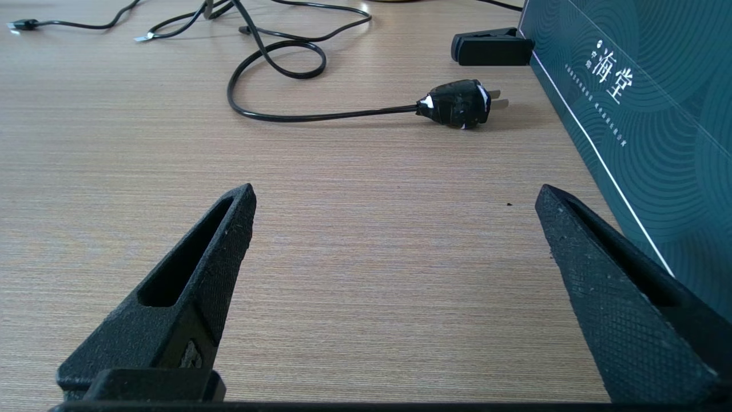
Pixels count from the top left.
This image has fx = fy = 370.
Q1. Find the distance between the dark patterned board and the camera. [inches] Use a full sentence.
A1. Relative to the camera, the dark patterned board sits at a depth of 6.3 inches.

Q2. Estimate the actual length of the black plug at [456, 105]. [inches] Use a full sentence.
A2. The overall length of the black plug at [456, 105] works out to 2.4 inches.

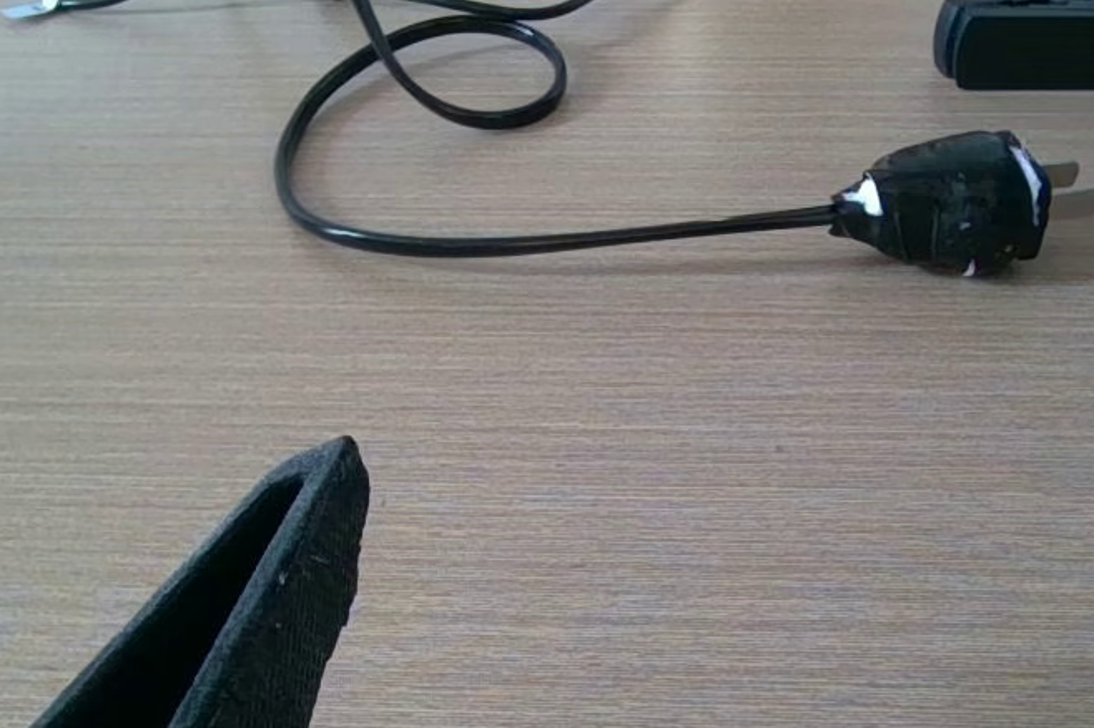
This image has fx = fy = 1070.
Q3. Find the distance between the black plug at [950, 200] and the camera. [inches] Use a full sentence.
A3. Relative to the camera, the black plug at [950, 200] sits at a depth of 8.8 inches.

